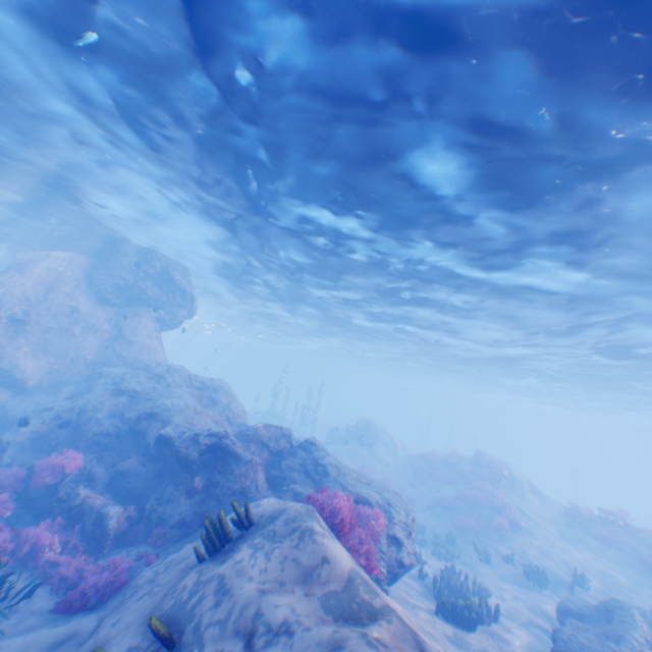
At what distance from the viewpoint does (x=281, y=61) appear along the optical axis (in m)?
7.40

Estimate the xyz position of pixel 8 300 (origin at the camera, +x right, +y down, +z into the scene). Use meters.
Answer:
(-15.85, -1.30, 16.28)

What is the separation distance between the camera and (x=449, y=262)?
14.5m

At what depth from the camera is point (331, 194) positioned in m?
11.7

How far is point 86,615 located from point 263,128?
1234 cm

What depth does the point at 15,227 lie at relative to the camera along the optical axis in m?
24.4

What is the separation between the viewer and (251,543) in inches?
239

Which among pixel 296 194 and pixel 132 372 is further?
pixel 132 372

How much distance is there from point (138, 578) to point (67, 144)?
48.8 feet

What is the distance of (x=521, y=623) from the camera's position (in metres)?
11.1

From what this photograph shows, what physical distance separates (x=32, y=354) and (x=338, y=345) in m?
31.4

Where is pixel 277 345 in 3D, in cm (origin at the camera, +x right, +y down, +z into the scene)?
(-878, 360, 5912)

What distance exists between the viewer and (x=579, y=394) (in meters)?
37.2

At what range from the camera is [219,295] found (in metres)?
31.5

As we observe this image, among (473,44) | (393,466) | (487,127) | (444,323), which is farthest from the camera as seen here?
(393,466)

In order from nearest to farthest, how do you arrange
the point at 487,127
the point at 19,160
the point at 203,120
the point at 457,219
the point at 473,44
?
the point at 473,44 → the point at 487,127 → the point at 203,120 → the point at 457,219 → the point at 19,160

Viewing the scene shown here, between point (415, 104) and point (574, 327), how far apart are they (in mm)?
16921

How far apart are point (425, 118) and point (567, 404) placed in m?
52.6

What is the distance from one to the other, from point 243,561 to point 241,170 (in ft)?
37.5

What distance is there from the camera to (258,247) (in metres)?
17.9

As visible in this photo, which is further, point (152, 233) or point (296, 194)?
point (152, 233)

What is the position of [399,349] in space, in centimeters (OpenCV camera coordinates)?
(824, 267, 3638)

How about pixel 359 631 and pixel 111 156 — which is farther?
pixel 111 156
